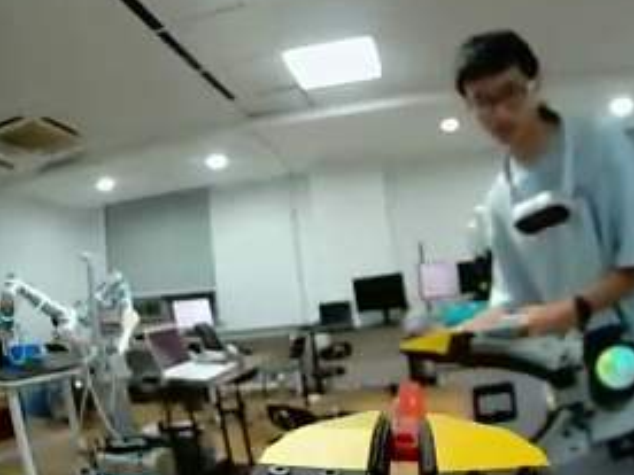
What's the distance from my viewpoint to the spot at (x=175, y=157)? Use feet. Leave out the unit.
Answer:
14.7
What depth would a depth sensor at the camera report for the spot at (x=60, y=386)? Use feet. Leave out the unit.
Answer:
15.1
What's the straight distance from the spot at (x=113, y=214) over to the spot at (x=99, y=44)? Use feet. Leave out the unit.
Answer:
11.5
Estimate depth: the spot at (x=58, y=283). Use feet. Leave out the unit.
Answer:
17.0
